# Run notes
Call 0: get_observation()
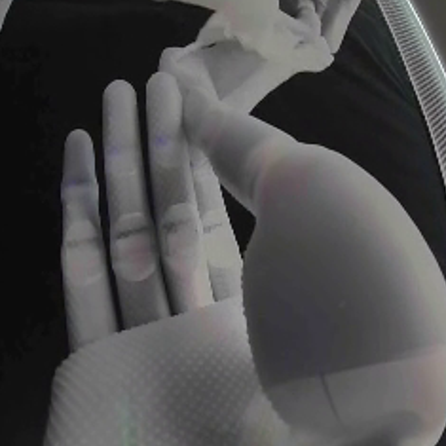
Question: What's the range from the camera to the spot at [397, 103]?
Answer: 105.6 cm

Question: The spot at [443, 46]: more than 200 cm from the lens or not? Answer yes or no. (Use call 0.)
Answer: no

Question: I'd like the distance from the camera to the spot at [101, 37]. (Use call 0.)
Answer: 53.2 cm

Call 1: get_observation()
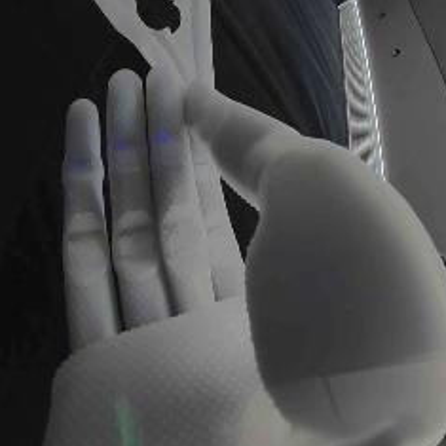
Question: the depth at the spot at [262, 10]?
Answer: 93.6 cm

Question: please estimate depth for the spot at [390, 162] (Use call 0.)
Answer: 88.3 cm

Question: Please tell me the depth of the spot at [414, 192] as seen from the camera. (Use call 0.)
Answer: 91.6 cm

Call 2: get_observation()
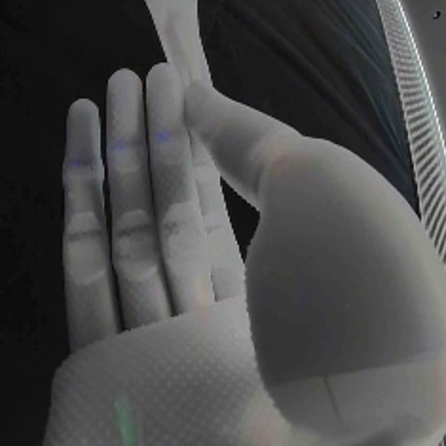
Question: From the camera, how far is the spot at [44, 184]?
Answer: 39.7 cm

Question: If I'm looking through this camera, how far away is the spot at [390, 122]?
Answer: 119.7 cm

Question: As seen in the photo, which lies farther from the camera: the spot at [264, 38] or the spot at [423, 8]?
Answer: the spot at [423, 8]

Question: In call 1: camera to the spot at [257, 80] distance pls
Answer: 84.2 cm

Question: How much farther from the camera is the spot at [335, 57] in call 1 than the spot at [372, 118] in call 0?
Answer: 71.5 cm

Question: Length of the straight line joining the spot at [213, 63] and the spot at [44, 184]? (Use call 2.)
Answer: 48.7 cm

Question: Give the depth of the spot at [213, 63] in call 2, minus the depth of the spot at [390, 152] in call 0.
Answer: -25.3 cm

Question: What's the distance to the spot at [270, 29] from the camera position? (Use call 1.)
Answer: 96.1 cm

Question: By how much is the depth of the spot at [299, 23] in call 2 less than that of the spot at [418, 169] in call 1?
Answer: 23.4 cm

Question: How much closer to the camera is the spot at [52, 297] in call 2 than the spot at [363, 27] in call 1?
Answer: 140.5 cm

